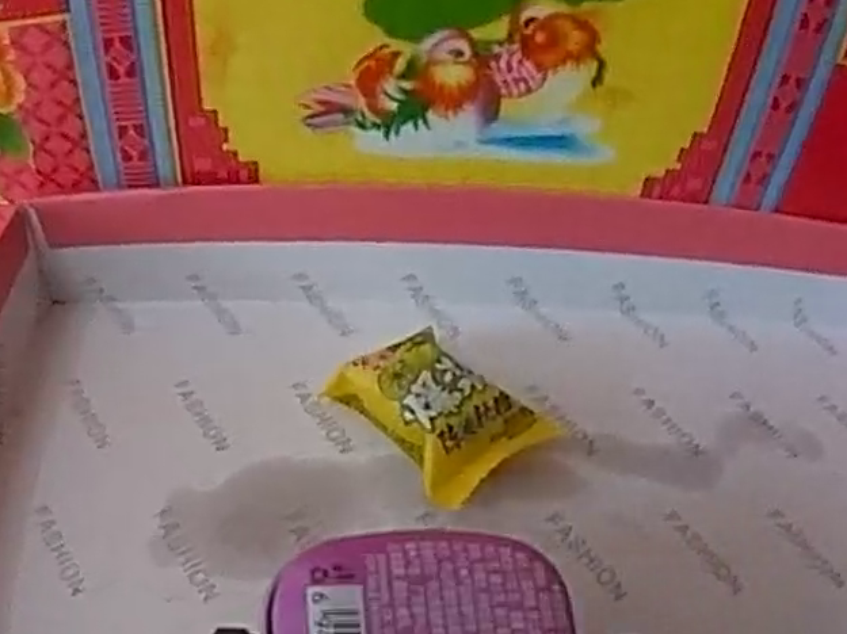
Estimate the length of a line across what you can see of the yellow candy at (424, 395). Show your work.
True span: about 3.6 cm
Endpoints: (378, 349), (500, 471)
Span in the image = sqrt((500 - 378)^2 + (471 - 349)^2) = 173 px
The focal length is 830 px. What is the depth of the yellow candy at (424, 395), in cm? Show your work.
Depth = focal length * true span / span in the image = 830 * 3.6 / 173 = 17.3 cm
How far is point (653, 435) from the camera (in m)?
0.188
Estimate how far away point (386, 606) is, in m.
0.122
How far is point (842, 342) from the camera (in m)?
0.212
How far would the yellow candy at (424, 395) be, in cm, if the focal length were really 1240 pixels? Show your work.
Depth = focal length * true span / span in the image = 1240 * 3.6 / 173 = 25.8 cm
